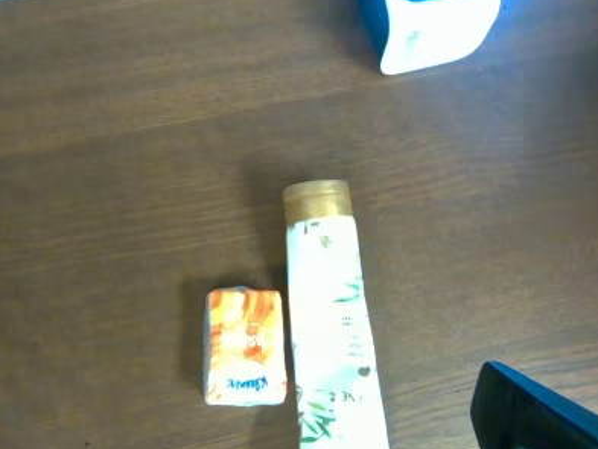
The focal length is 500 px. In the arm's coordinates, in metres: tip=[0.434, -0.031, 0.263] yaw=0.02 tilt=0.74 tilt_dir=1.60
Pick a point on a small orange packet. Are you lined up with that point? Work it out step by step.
Small orange packet: pixel (247, 379)
Going straight down, the gripper lands at: (231, 374)
Gap right in the image: about 0.011 m
Gap up in the image: about -0.004 m
Image right, in the arm's axes = (cos(yaw), sin(yaw)) = (cos(0.02), sin(0.02)) = (1.000, 0.020)
Image up, in the arm's axes = (-sin(yaw), cos(yaw)) = (-0.020, 1.000)
Move = gap right * image right + gap up * image up = 0.011 * (1.000, 0.020) + (-0.004) * (-0.020, 1.000) = (0.011, -0.004) m
Target = tip + move = (0.434, -0.031) + (0.011, -0.004) = (0.445, -0.035) m
Distance to move = sqrt(0.011^2 + (-0.004)^2) = 0.012 m
Lined up (within 0.02 m)? 0.012 < 0.02, so yes
